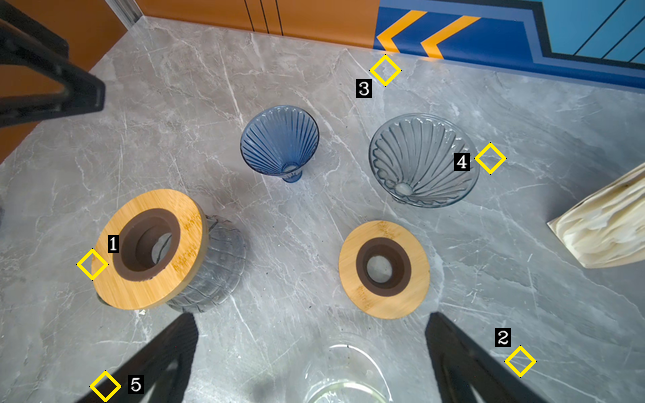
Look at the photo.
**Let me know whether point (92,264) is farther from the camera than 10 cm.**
Yes

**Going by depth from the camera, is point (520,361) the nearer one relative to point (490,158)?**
Yes

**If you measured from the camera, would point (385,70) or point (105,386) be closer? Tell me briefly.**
Point (105,386) sits closer.

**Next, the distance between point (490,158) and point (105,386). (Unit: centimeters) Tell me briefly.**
Straight line: 41.5 cm.

